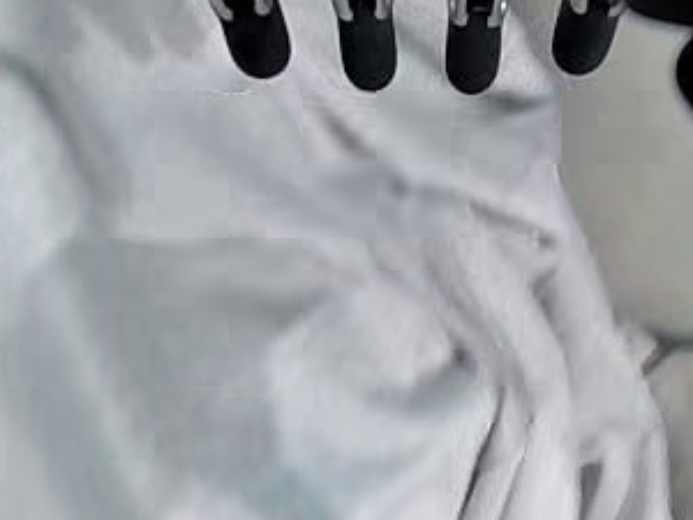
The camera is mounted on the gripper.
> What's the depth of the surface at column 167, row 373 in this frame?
~270 millimeters
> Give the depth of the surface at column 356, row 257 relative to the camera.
~332 millimeters
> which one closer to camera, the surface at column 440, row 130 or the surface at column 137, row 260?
The surface at column 137, row 260
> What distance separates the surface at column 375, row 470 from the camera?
~308 millimeters
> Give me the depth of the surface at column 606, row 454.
~453 millimeters
